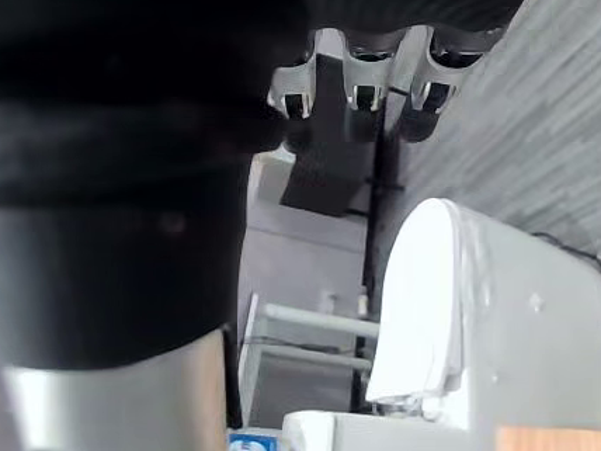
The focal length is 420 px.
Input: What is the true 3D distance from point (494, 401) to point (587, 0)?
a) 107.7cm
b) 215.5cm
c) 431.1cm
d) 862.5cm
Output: a) 107.7cm
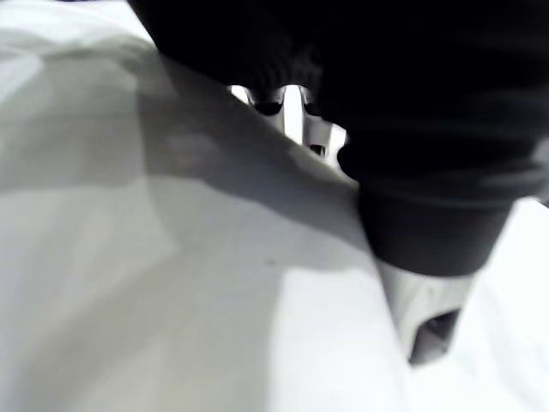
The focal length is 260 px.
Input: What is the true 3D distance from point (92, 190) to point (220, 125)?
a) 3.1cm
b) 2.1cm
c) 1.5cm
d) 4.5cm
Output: d) 4.5cm
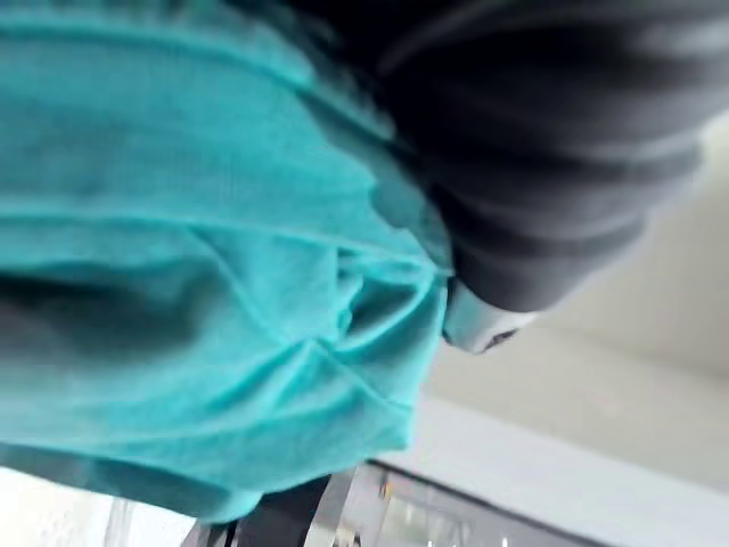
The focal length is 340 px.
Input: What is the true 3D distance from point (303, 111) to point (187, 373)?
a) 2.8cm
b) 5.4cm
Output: b) 5.4cm
